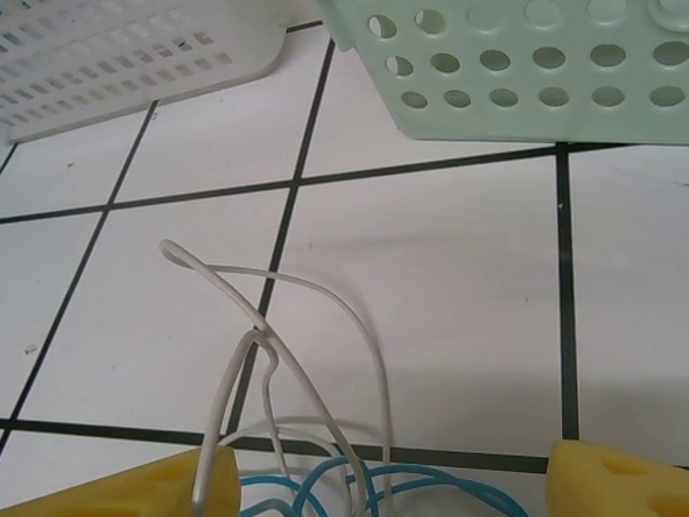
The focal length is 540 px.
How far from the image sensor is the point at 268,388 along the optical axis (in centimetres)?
17.1

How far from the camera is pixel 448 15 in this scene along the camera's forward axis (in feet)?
0.46

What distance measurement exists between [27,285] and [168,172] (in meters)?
0.08

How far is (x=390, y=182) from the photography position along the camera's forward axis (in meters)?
0.20

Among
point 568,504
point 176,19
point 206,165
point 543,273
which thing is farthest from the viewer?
point 206,165

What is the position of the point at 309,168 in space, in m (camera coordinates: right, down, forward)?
(-0.014, -0.036, 0.216)

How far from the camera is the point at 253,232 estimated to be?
0.21 meters

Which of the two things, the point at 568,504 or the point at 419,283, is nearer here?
the point at 568,504

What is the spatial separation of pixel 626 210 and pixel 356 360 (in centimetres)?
9.1

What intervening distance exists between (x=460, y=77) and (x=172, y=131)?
0.527 ft

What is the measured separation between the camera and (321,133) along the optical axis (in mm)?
224

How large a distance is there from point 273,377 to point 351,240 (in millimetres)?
53

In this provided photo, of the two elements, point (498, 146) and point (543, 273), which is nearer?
point (543, 273)

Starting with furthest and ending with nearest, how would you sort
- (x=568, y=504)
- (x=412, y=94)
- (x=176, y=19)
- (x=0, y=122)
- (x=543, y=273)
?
(x=0, y=122), (x=176, y=19), (x=412, y=94), (x=543, y=273), (x=568, y=504)

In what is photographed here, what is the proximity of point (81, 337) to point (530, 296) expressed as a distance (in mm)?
172

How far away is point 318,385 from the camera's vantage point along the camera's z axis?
6.47 inches

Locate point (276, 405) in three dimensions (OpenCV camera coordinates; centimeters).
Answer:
(-2.1, 4.5, 16.7)

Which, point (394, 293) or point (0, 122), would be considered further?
point (0, 122)

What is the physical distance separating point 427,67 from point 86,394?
0.17 metres

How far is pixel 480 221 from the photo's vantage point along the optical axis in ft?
0.56

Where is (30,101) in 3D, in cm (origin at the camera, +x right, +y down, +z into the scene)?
(-15.5, -7.7, 27.7)

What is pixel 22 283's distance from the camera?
0.25 meters

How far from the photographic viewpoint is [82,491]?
0.07 m
